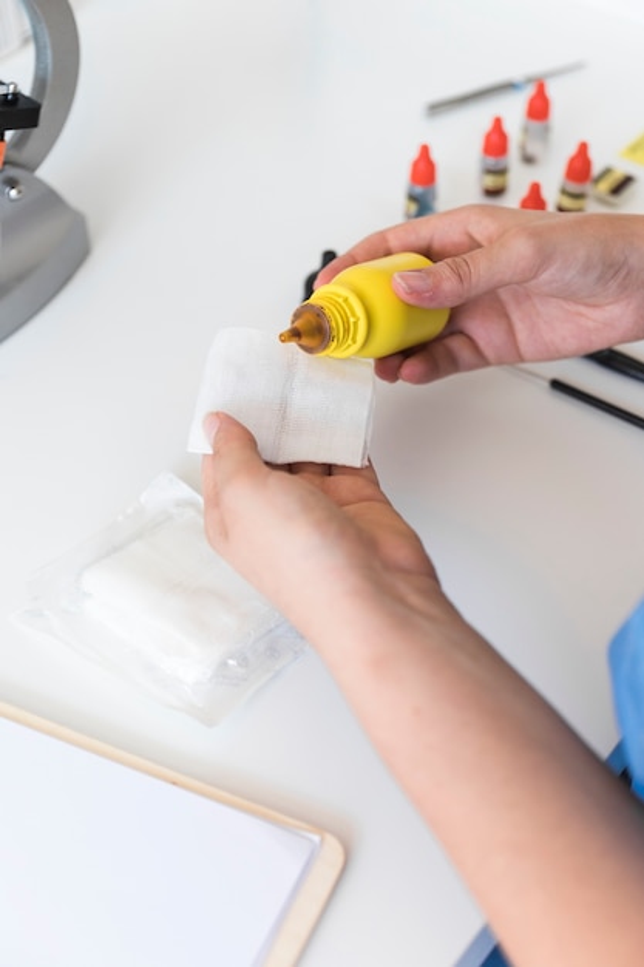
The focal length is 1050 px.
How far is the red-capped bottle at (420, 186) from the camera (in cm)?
95.3
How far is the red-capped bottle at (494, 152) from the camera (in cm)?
98.7
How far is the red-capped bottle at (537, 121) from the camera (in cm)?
104.3
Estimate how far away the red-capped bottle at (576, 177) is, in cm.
96.1
